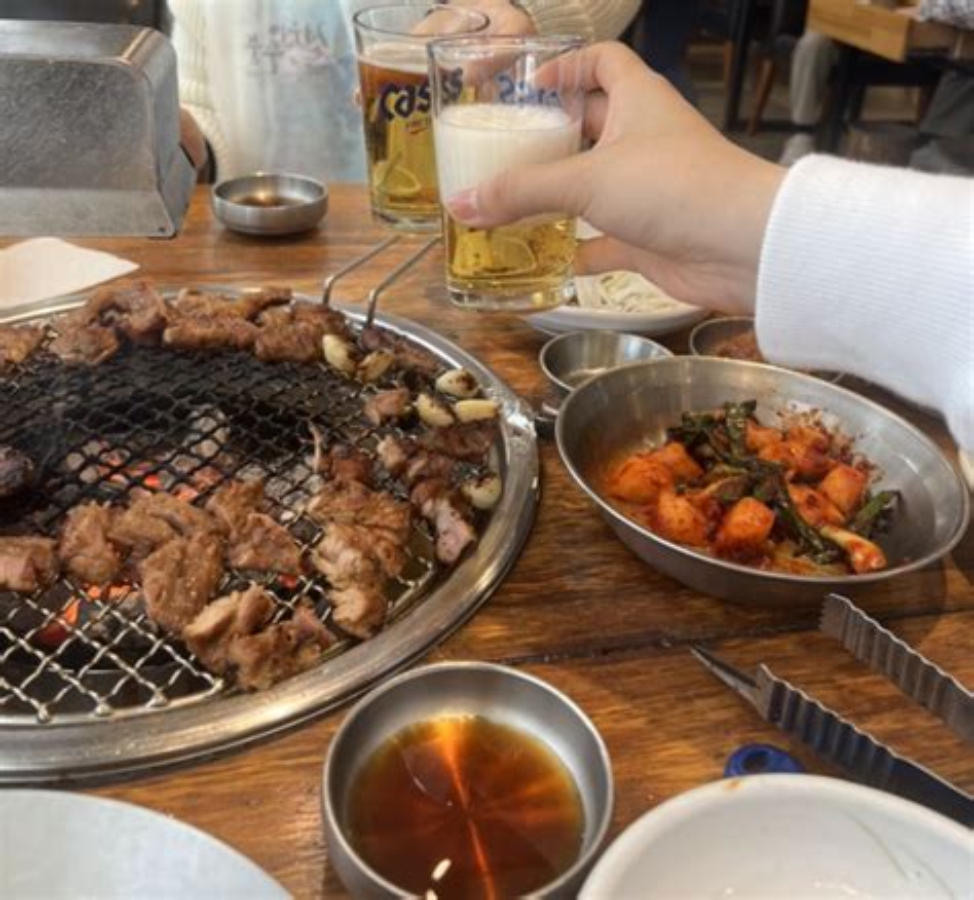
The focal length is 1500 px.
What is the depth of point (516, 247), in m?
0.648
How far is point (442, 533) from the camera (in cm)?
63.4
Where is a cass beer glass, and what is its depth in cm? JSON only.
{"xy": [496, 138], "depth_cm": 61.5}
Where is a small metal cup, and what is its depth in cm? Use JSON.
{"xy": [270, 204], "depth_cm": 92.4}
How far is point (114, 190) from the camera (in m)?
0.542
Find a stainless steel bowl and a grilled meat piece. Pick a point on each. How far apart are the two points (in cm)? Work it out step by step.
Stainless steel bowl: pixel (775, 393), depth ≈ 70.1 cm
Grilled meat piece: pixel (159, 522), depth ≈ 63.0 cm
Difference across the image ≈ 27.9 cm
Depth difference = 70.1 - 63.0 = 7.1 cm
Total distance = sqrt(difference across the image^2 + depth difference^2) = sqrt(27.9^2 + 7.1^2) = 28.8 cm
